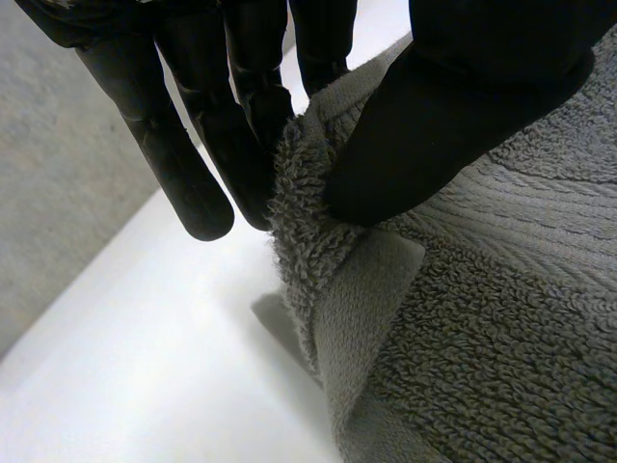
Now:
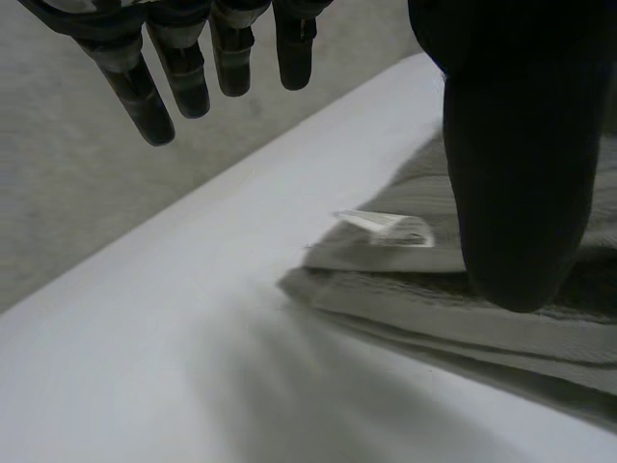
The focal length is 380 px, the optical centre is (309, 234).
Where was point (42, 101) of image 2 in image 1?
out of view
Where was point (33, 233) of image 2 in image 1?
[117, 150]
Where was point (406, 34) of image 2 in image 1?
out of view
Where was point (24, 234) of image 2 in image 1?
[109, 152]
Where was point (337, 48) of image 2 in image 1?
out of view
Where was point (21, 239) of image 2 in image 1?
[108, 158]
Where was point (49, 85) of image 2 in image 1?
out of view
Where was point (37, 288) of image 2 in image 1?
[136, 209]
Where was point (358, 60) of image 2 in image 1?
out of view
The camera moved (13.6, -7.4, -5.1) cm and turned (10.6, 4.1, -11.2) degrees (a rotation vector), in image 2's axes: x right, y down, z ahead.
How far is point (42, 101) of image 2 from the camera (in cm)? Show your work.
In image 1: out of view, so can't triangulate
Estimated depth ≈ 55.5 cm
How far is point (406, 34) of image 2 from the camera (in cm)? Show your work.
In image 1: out of view, so can't triangulate
Estimated depth ≈ 94.2 cm
